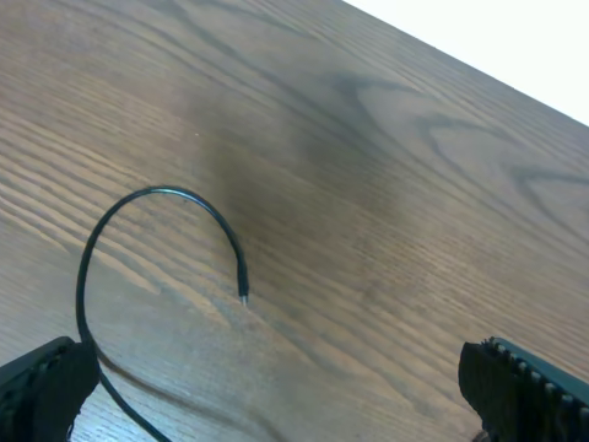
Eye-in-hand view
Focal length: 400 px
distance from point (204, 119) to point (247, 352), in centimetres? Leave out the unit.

20.1

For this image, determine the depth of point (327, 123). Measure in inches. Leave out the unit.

14.8

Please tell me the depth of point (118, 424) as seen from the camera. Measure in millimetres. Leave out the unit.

272

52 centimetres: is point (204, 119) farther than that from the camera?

No

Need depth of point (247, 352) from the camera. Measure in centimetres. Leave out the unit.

30.3

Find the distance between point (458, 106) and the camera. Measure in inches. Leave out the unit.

16.4

